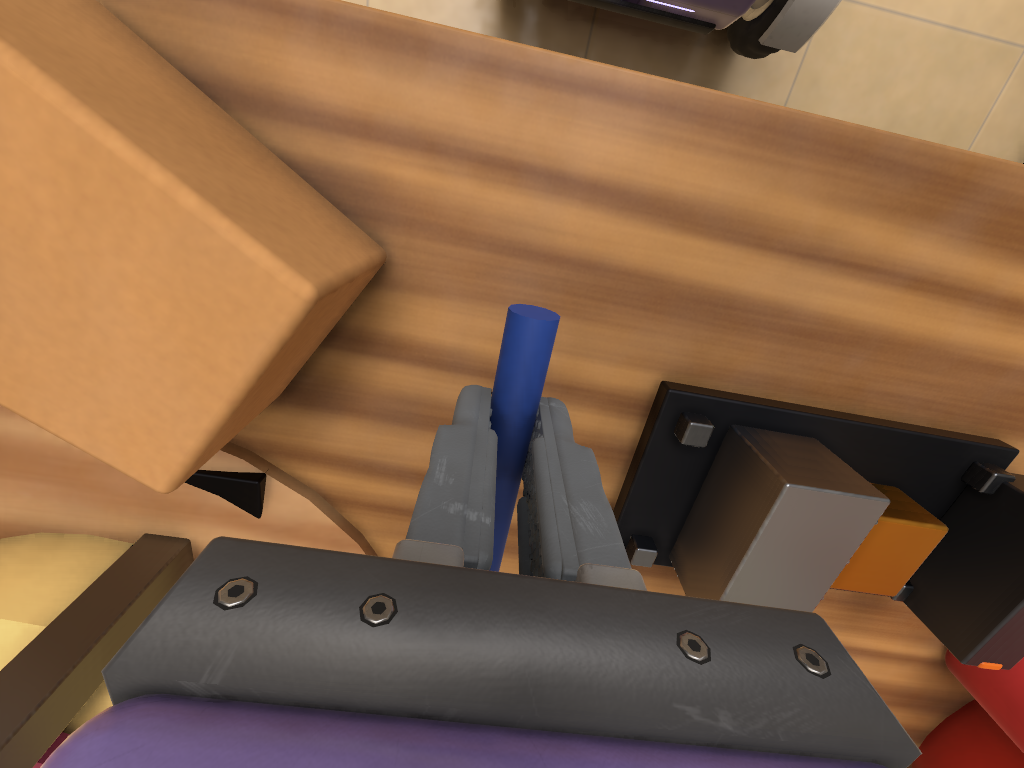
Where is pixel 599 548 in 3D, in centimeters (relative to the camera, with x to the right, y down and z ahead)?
(1.8, 3.3, 8.6)

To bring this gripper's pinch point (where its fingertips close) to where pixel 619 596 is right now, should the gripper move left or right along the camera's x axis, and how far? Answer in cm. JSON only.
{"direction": "right", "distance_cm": 1.8}

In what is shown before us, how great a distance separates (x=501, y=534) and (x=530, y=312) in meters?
0.082

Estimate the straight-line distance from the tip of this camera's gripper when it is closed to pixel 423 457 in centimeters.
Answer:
15.4

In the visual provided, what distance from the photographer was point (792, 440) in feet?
0.844

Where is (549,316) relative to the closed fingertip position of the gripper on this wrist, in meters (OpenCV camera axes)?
(0.013, -0.035, -0.027)

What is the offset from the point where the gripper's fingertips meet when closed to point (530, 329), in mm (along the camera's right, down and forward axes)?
(7, -30, -31)

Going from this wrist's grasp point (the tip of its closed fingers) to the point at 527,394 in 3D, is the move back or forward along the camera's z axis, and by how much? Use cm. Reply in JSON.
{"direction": "back", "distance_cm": 2.2}

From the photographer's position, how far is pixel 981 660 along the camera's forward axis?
0.881ft

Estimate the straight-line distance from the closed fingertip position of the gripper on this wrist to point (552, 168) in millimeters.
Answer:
142

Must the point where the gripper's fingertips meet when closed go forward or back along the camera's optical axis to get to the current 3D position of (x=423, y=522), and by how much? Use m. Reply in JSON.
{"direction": "back", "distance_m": 0.070}

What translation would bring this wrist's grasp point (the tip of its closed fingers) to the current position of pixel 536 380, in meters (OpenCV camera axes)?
(0.009, -0.016, -0.024)

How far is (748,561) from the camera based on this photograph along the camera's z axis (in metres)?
0.231

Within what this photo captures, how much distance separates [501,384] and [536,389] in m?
0.011

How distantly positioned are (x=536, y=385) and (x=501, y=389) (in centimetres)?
1.1

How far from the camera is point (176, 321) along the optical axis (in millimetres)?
146

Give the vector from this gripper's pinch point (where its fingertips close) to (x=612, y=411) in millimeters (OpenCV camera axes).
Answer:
(67, 3, 124)

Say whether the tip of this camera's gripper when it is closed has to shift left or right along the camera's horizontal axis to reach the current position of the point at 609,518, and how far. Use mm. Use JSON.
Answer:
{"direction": "right", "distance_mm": 23}

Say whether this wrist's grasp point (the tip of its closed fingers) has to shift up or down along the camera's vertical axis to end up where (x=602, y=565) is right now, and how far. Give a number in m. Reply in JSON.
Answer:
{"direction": "down", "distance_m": 0.019}

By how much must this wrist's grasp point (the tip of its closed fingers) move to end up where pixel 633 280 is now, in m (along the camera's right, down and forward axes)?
(0.070, -0.074, 0.088)
